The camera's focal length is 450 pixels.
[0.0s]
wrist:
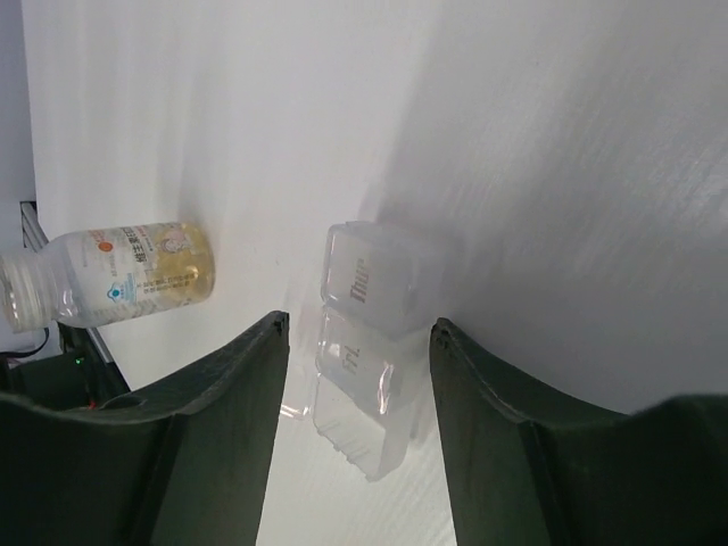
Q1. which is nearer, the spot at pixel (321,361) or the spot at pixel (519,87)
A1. The spot at pixel (519,87).

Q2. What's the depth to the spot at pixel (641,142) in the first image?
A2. 10.0cm.

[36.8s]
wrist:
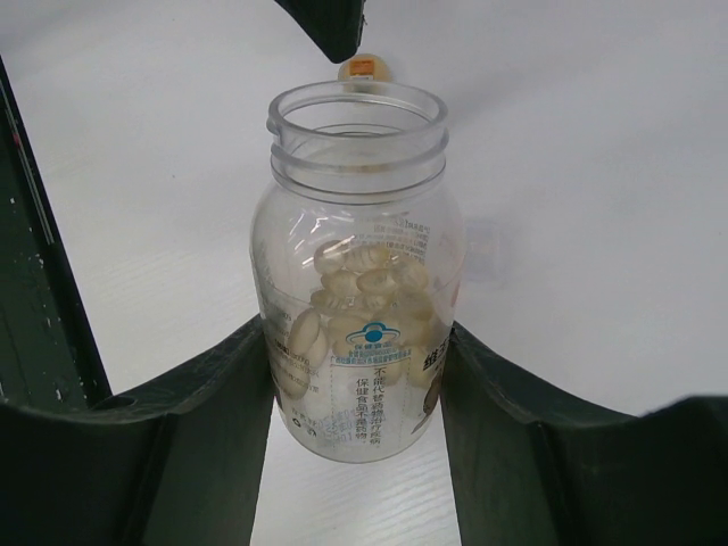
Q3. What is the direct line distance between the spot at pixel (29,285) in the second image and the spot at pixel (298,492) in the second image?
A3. 25.8cm.

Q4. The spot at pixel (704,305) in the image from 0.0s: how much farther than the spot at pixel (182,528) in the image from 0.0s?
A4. 2.3cm.

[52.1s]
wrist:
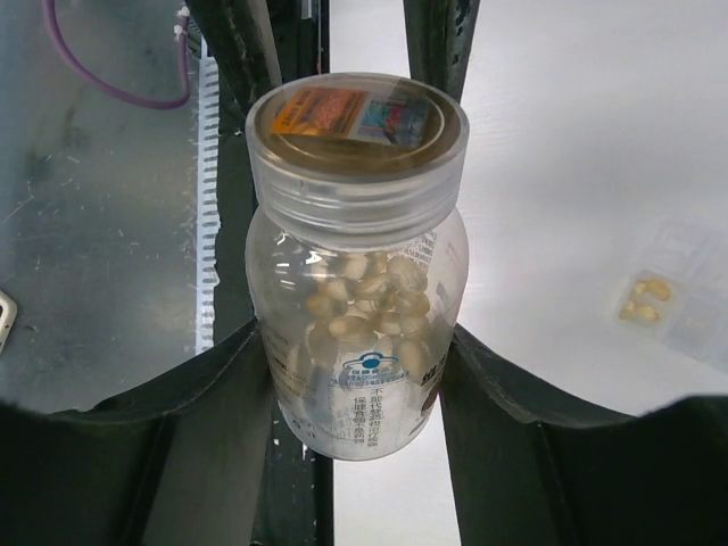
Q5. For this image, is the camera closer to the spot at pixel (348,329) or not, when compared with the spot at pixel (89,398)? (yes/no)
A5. Yes.

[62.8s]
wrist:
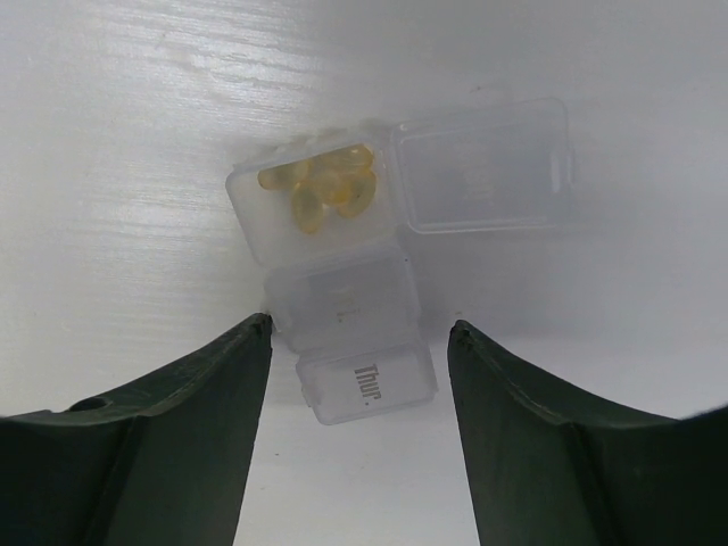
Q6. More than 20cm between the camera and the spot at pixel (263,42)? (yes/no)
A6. No.

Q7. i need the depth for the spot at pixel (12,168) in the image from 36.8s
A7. 35.7cm.

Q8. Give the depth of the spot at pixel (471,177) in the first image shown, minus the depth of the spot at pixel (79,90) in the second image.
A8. -23.2cm.

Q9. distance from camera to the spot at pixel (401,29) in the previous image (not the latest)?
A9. 37.6cm.

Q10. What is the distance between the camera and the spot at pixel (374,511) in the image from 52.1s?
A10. 35.9cm.

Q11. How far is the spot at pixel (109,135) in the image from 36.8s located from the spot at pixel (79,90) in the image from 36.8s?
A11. 5.1cm.

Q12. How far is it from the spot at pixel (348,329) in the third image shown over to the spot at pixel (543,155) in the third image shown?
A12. 29.0cm.

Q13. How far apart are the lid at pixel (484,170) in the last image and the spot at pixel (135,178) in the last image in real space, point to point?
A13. 10.1cm.

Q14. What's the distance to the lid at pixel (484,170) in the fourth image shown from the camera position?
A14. 13.2cm.

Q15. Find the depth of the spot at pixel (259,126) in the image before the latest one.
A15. 7.9cm.

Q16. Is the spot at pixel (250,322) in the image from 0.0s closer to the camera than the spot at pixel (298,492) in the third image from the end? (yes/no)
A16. Yes.

